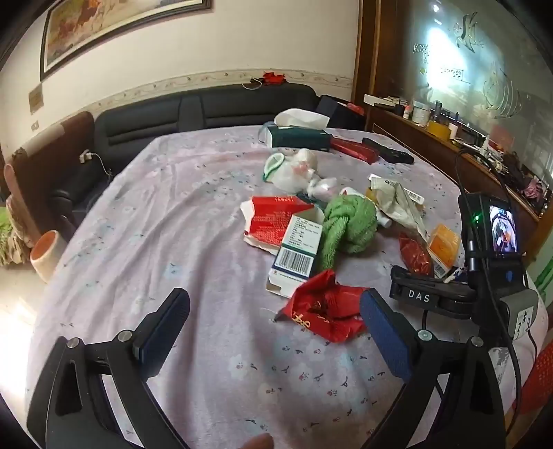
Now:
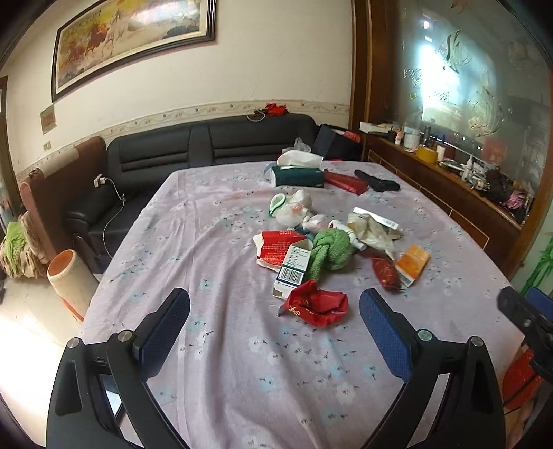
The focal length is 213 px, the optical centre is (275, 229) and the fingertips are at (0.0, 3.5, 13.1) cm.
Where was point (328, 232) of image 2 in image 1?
[346, 199]
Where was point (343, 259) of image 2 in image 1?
[366, 238]
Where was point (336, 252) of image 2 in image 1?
[358, 227]
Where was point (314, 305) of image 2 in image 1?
[330, 309]
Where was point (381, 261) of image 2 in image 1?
[412, 244]
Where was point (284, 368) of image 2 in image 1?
[283, 408]
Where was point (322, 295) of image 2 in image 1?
[343, 293]
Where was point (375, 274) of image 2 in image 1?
[404, 261]
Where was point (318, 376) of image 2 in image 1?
[333, 413]
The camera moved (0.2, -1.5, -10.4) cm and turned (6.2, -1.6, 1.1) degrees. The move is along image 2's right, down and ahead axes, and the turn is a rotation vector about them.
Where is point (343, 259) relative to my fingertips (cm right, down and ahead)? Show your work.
In image 1: (366, 238)
Lens distortion: too large to triangulate
Estimated depth ≈ 31.7 cm
Right of the camera ≈ 10.5 cm
Down from the camera ≈ 4.6 cm
Offset = (right, down, depth) - fingertips = (10.5, 4.6, 31.7) - (0.0, 3.5, 13.1) = (10.5, 1.1, 18.6) cm
Between the fingers? no
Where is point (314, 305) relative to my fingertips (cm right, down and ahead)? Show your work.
In image 1: (330, 309)
Lens distortion: small
Corrected for the turn = (330, 309) rotated by (-6.2, 1.6, -1.1) degrees = (341, 336)
Parallax in y = 336 - 305 = 31 px
Pixels from centre = 336 - 229 = 107 px
Depth = (focal length × move down - pixels from centre × move ahead) / parallax = (213 × (-1.5) - 107 × (-10.4)) / 31 = (-319.5 - (-1112.8)) / 31 = 793.3 / 31 = 25.6 cm
Right of the camera ≈ 5.0 cm
Down from the camera ≈ 9.6 cm
Offset = (right, down, depth) - fingertips = (5.0, 9.6, 25.6) - (0.0, 3.5, 13.1) = (5.0, 6.1, 12.5) cm
Between the fingers? no
